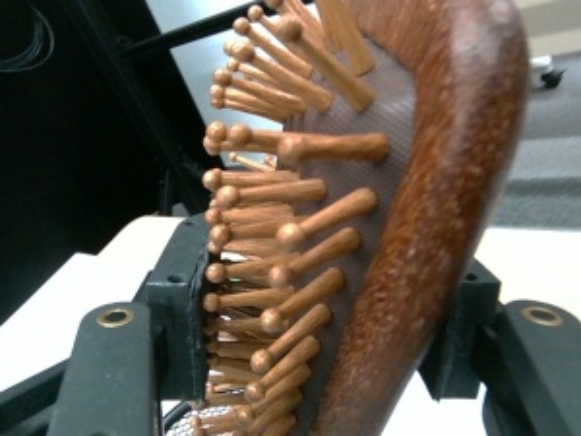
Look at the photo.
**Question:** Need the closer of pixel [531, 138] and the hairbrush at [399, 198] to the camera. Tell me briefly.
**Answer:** The hairbrush at [399, 198].

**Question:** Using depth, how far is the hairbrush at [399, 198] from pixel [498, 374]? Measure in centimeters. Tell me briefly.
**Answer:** About 3.8 centimetres, straight-line.

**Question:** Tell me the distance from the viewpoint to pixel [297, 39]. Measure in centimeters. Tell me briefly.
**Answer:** Roughly 6.9 centimetres from the viewpoint.

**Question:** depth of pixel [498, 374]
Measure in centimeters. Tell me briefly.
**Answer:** Roughly 7.4 centimetres from the viewpoint.

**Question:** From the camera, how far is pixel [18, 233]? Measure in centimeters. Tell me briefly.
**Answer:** The depth is 119.8 centimetres.

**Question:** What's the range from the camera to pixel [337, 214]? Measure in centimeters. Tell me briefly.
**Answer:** Its depth is about 7.1 centimetres.

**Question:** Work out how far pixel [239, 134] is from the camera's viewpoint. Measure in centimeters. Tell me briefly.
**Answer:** Estimated at 6.9 centimetres.

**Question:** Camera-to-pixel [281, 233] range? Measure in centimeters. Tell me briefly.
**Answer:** The camera is 7.1 centimetres from pixel [281, 233].

